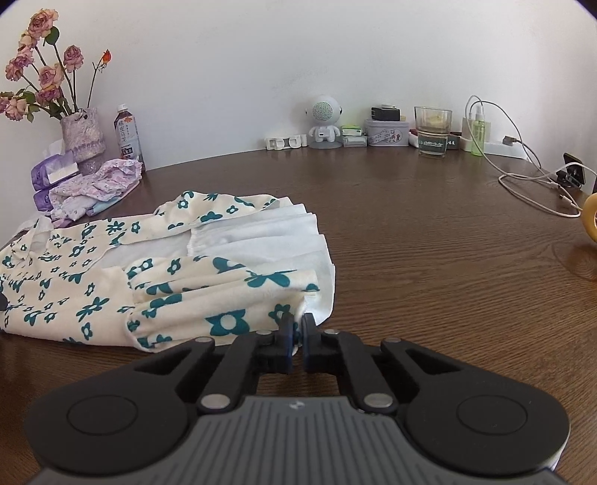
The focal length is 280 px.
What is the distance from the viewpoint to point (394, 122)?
59.8 cm

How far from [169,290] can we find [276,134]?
60.6 centimetres

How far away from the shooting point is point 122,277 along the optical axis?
0.664 feet

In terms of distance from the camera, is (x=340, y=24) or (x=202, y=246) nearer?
(x=202, y=246)

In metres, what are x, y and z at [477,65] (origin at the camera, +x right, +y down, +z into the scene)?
(0.519, -0.542, 0.542)

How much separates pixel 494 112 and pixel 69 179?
3.831 feet

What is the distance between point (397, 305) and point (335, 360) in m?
0.108

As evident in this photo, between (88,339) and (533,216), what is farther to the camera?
(533,216)

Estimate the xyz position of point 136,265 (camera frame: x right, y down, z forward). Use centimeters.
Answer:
(-14.1, 1.1, 21.4)

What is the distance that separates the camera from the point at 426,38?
20.59 inches

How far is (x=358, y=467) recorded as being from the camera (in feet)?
0.121

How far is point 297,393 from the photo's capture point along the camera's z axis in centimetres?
13.2

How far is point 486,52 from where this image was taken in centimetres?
51.2

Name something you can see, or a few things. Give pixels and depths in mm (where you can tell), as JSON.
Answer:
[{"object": "small white speaker", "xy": [324, 119], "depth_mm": 608}, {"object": "glass", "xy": [432, 129]}, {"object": "brown table", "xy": [429, 231], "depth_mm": 264}, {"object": "garment", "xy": [93, 291], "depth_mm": 196}]

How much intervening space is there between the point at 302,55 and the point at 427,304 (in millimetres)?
667

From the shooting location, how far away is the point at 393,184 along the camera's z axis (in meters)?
0.384

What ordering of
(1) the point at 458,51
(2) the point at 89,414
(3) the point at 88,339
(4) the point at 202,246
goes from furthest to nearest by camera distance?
(1) the point at 458,51, (4) the point at 202,246, (3) the point at 88,339, (2) the point at 89,414

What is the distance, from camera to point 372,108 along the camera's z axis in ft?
2.104
